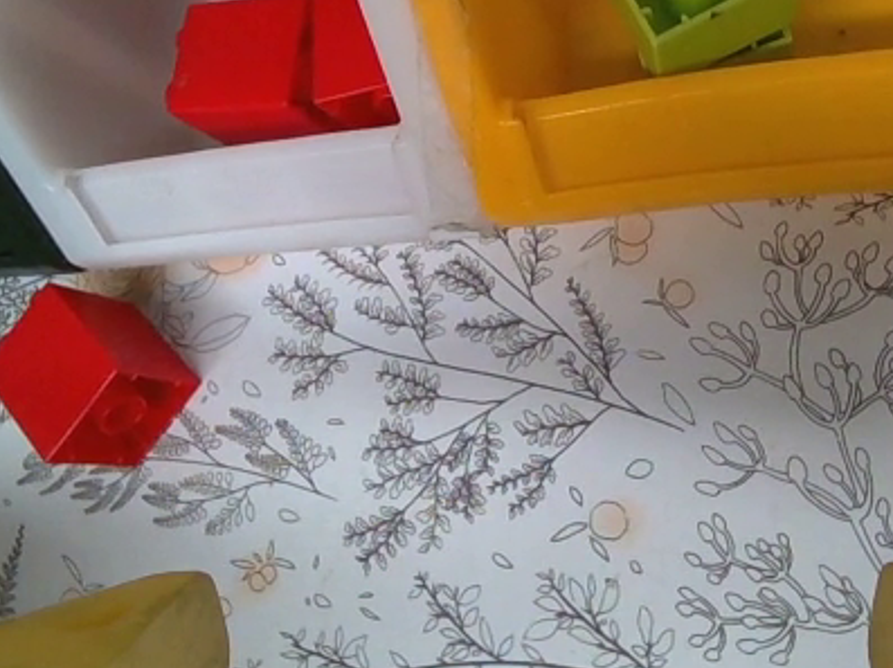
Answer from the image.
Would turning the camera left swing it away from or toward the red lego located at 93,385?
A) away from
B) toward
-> B) toward
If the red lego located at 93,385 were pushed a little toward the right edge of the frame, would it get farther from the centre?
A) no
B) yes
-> A) no
